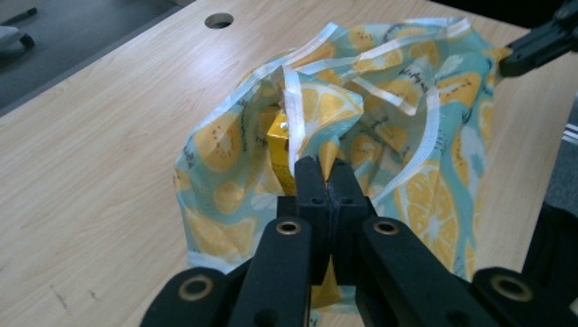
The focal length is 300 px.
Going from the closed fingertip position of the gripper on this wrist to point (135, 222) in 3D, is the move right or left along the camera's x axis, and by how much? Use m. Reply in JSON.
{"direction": "left", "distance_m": 0.168}

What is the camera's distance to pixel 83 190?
0.328m

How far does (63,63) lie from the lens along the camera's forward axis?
1405mm

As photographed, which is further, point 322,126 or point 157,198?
point 157,198

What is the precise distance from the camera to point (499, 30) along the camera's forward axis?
45.1 cm

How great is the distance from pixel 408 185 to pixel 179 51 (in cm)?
44.7

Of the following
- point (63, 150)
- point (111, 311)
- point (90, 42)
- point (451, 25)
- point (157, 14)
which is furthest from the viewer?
point (157, 14)

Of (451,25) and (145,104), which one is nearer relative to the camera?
(451,25)

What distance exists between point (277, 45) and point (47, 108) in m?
0.336

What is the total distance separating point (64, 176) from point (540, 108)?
1.884 feet

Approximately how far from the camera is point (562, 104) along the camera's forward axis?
0.363m

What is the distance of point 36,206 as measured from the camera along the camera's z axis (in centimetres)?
31.9

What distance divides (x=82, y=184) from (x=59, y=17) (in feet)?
6.121

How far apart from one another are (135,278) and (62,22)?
193.4 cm

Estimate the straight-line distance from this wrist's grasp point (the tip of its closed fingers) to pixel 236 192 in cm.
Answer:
7.6

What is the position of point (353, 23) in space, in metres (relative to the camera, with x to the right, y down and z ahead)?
(0.106, -0.229, 0.482)

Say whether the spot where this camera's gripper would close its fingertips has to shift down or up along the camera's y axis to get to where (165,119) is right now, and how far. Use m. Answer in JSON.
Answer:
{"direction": "up", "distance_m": 0.065}

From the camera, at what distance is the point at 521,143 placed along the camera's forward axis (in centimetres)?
33.3

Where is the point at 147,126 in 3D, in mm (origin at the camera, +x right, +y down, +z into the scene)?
(-180, -48, 376)

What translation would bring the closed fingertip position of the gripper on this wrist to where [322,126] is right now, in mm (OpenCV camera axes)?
(3, -22, 3)

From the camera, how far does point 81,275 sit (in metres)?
0.275

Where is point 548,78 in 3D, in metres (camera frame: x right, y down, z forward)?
(0.343, -0.113, 0.389)

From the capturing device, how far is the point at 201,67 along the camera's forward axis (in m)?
0.436

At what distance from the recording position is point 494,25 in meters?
0.459

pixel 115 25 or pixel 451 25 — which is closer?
pixel 451 25

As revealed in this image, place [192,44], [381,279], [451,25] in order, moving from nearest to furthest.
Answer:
[381,279]
[451,25]
[192,44]
